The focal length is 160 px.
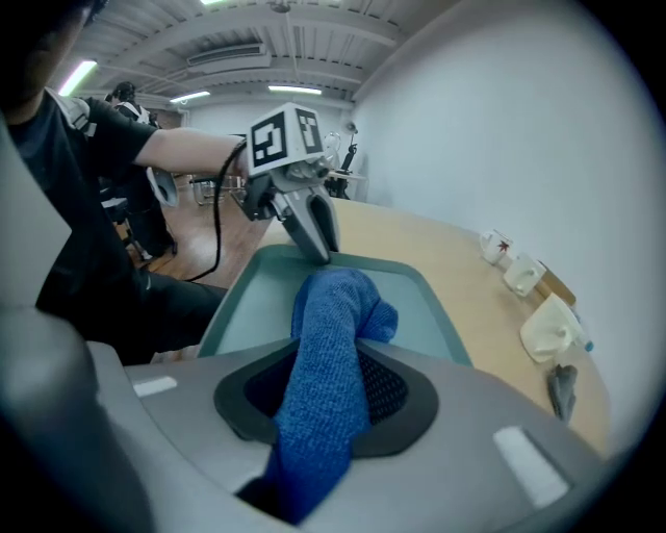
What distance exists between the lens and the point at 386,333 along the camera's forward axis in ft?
0.38

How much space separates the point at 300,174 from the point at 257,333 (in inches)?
6.77

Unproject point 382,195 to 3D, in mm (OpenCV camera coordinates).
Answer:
(674, -850, 1906)

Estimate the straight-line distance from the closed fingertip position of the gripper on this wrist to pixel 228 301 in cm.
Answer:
9.5

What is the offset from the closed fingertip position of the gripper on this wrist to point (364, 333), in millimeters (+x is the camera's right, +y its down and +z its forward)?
(34, 4, 8)

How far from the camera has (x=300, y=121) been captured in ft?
0.42

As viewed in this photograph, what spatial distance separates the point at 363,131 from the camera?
2544 mm

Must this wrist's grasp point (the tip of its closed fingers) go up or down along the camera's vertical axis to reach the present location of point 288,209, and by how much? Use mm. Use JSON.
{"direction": "up", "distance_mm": 110}

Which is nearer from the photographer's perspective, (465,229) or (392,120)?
(465,229)

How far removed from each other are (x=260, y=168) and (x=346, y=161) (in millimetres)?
3010

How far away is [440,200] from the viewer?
1.00 m

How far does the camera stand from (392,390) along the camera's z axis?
0.06m

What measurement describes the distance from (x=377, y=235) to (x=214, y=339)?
0.33 meters

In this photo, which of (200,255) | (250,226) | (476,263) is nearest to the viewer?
(476,263)

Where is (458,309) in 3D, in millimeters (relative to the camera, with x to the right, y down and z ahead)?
(190, 73, 191)

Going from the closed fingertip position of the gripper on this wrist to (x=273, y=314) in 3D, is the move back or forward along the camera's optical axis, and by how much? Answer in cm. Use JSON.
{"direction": "forward", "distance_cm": 3.7}

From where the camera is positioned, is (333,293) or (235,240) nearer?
(333,293)

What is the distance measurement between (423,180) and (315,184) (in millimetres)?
1416

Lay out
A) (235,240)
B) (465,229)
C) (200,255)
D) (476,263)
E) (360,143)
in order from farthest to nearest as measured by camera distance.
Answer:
(360,143)
(235,240)
(200,255)
(465,229)
(476,263)

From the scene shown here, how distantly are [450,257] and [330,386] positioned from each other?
0.40 m

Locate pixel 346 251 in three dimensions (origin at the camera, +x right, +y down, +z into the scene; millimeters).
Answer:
(26, -16, 265)

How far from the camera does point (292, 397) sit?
6.1 cm

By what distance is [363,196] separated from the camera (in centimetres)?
249.2

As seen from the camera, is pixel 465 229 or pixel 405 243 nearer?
pixel 405 243

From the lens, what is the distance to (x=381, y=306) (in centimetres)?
12.2

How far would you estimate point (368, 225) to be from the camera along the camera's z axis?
0.38m

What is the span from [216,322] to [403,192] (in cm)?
177.9
